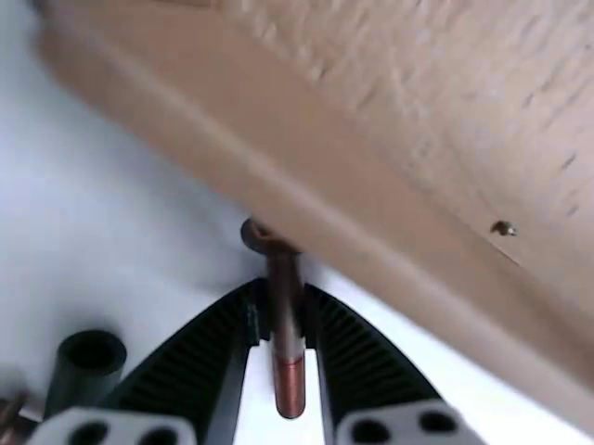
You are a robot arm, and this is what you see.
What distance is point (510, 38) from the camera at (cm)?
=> I'd say 9.5 cm.
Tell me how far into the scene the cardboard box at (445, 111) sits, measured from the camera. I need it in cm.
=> Its depth is about 10.1 cm.
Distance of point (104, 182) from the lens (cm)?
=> Somewhere near 10.7 cm.
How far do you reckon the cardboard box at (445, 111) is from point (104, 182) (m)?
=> That's roughly 0.086 m.
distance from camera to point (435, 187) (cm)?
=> 10.9 cm.
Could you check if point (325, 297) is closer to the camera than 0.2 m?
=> Yes.
